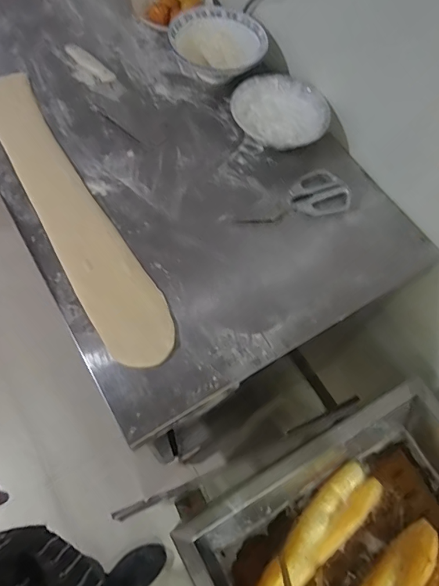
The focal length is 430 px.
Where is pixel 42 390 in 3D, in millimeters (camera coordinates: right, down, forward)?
(-620, 342, 1521)

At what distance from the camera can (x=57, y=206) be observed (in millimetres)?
725

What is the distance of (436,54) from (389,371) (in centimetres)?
77.7

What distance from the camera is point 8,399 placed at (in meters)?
1.50

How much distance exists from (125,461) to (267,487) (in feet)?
2.81

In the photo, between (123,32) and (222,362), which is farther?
(123,32)

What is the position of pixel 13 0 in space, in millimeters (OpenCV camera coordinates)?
(-457, -648, 966)

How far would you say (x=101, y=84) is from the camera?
0.86 metres

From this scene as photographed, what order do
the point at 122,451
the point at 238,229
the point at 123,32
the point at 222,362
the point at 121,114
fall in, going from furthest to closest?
the point at 122,451
the point at 123,32
the point at 121,114
the point at 238,229
the point at 222,362

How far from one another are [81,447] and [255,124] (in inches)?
45.22

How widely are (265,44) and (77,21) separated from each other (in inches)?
16.06

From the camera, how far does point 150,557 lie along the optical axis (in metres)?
1.22

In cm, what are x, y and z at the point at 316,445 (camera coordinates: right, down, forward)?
(15.9, 24.8, 70.9)

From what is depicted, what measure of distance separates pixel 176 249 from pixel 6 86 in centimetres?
47.3

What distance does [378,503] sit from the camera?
741 mm

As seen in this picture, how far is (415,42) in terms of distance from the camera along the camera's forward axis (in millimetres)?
679

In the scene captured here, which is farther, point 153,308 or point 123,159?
point 123,159

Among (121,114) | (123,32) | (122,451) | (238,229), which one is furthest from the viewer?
(122,451)

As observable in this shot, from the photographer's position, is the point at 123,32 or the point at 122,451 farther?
the point at 122,451

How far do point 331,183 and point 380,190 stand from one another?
9.0 centimetres

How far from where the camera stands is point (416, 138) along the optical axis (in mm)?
742

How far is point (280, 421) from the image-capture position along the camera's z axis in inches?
56.89

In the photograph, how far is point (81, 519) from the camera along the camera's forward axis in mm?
1299
